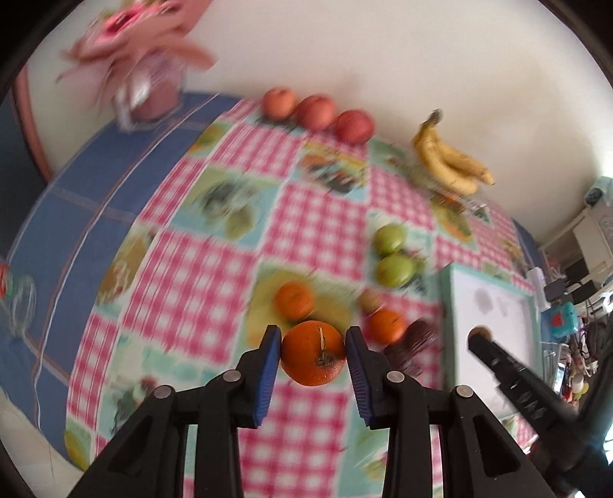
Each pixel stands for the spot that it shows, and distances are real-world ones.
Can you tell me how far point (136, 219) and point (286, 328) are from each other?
0.23m

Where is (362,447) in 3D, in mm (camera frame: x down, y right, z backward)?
(180, 52, -184)

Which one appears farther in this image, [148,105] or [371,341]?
[148,105]

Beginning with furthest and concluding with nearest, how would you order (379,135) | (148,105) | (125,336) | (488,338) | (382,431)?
1. (379,135)
2. (148,105)
3. (382,431)
4. (125,336)
5. (488,338)

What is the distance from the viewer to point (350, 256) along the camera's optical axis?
0.28 metres

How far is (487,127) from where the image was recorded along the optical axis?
0.35 metres

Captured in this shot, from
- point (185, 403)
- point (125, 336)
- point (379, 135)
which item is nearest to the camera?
point (185, 403)

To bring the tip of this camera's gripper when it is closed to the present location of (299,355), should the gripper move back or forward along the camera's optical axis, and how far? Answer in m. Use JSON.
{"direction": "back", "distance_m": 0.024}

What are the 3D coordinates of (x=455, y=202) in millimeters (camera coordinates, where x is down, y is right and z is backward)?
(-134, 288, -391)

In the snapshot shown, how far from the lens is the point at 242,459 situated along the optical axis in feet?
0.51

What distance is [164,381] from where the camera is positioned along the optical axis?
0.17m

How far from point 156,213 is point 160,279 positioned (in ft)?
0.30

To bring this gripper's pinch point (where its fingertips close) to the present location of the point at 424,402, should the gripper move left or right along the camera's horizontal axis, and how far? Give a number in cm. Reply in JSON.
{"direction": "right", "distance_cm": 3.6}

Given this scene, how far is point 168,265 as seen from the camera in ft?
0.72

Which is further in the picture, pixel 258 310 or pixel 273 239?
pixel 273 239

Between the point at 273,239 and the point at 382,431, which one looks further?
the point at 273,239

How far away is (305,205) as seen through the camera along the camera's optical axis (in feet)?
0.99

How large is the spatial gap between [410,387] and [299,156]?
35.4 centimetres

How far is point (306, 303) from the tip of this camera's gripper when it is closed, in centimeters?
8.7

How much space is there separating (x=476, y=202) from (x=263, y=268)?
40.5cm

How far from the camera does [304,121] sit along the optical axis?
373 mm

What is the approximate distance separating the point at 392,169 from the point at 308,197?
0.21 meters

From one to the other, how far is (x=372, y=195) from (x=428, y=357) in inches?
9.66

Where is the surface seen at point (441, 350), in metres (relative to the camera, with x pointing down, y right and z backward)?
(0.106, 0.171, -0.259)

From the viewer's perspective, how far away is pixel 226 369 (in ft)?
0.63

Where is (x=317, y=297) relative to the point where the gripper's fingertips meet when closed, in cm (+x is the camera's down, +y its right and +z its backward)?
(-0.5, 0.8, -11.9)

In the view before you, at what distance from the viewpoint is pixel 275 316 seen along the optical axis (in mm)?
229
